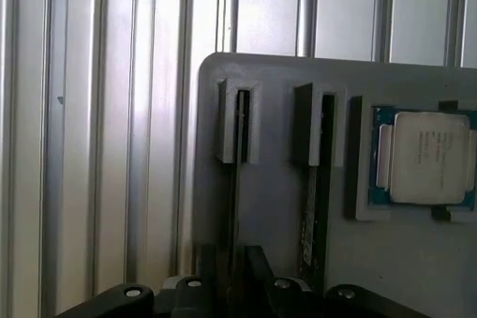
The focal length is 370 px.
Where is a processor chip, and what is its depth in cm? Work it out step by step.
Position in the image: (424, 149)
Edge pixels: (422, 205), (426, 111)
Size in pixels = sqrt((426 - 422)^2 + (205 - 111)^2) = 94 px
Physical size ≈ 4.3 cm
Depth = focal length * physical size / size in pixels = 370 * 4.3 / 94 = 16.9 cm
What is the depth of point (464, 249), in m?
0.186
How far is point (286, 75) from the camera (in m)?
0.175
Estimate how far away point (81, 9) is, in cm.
17.3
